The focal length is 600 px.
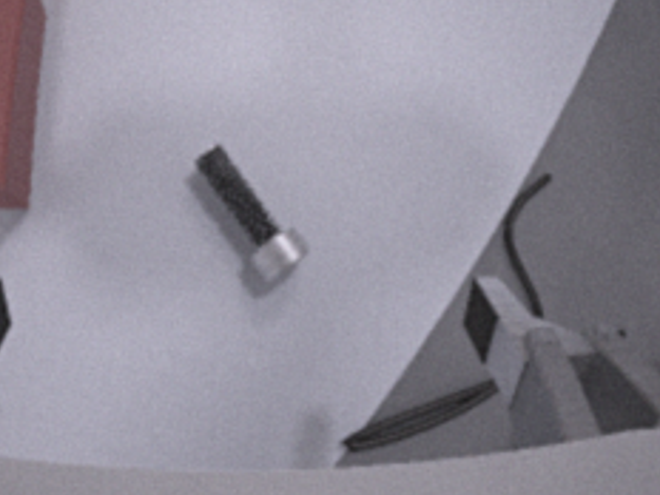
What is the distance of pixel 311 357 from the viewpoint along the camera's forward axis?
0.206 m

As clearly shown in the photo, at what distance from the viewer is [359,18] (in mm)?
231

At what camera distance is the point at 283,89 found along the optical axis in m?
0.217

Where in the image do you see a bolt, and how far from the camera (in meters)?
(251, 214), 0.194 meters

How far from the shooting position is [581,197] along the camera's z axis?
247 mm

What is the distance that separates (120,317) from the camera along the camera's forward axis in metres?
0.191

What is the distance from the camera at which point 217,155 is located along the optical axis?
19.3 centimetres

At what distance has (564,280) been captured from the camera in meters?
0.239

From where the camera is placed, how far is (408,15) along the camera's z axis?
0.237 meters

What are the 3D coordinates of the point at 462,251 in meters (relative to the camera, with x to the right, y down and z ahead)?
(0.051, 0.002, 0.227)
